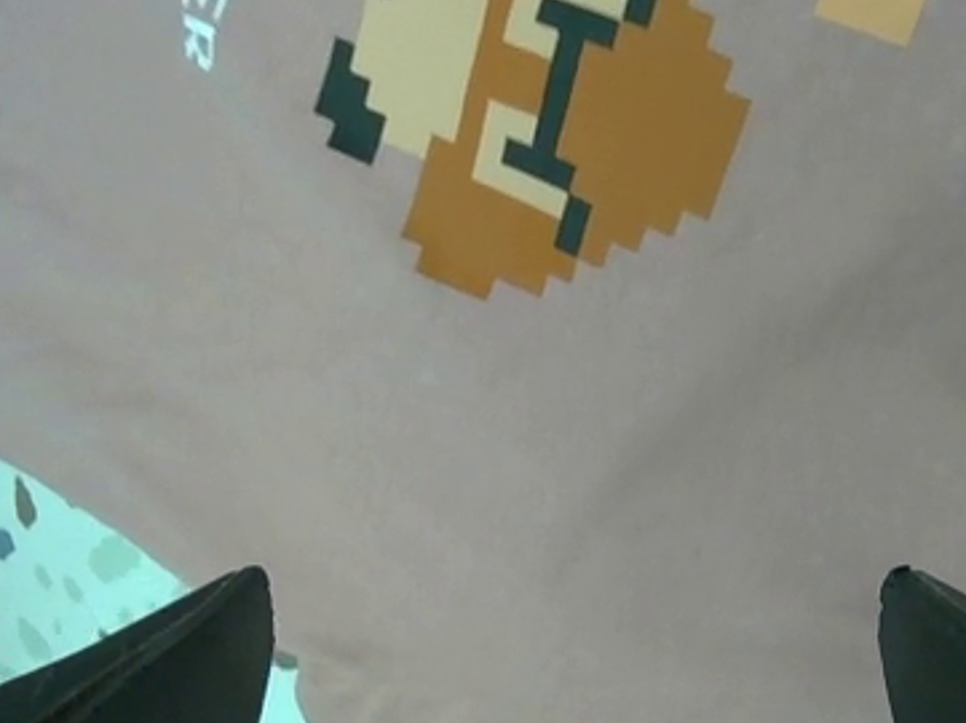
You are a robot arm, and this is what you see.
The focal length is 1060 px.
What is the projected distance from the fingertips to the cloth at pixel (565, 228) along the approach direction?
12.8 centimeters
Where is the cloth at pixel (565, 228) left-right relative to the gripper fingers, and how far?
Left: 0.3 centimeters
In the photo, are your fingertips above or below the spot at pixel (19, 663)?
Above
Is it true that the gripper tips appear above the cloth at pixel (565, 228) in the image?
No
